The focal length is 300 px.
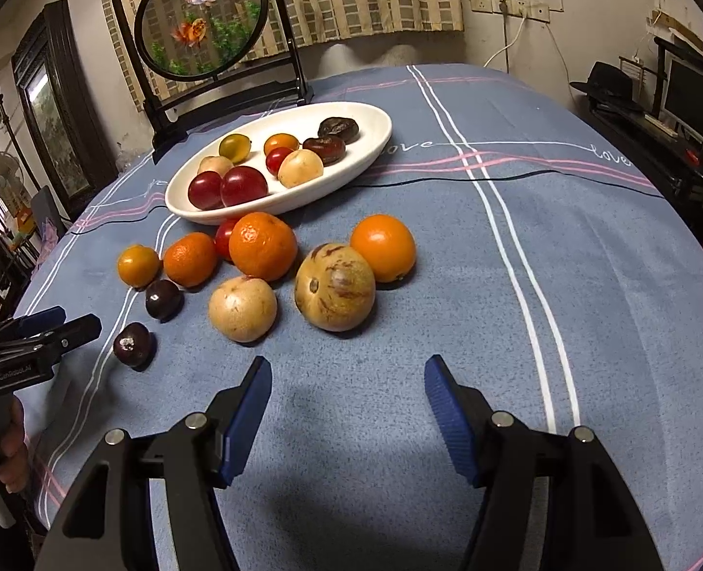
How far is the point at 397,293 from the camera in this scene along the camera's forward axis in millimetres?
170

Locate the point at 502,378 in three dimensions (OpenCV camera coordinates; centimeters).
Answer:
(7.1, 4.4, 12.2)

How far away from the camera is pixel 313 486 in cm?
10.8

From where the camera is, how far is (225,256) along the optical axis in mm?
208

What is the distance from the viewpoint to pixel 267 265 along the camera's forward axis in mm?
176

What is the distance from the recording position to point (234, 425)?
0.074 metres

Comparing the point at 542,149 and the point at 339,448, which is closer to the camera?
the point at 339,448

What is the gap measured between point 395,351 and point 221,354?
0.102 m

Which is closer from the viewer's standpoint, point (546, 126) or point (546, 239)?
point (546, 239)

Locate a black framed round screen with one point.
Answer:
[203, 22]

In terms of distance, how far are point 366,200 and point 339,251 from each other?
10.1 centimetres

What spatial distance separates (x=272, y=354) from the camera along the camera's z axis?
15.7 centimetres

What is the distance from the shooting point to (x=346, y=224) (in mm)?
218

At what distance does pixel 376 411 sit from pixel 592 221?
0.205 meters

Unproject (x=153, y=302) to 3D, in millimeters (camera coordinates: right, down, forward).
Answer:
(-143, 12, 181)

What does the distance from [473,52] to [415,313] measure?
1.196 m

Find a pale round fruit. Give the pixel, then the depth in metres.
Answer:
(242, 308), 0.153 metres

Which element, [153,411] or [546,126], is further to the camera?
[546,126]

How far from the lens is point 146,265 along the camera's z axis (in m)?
0.216

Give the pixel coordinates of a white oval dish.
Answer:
(377, 129)

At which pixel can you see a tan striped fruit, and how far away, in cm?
[335,287], 13.8 cm
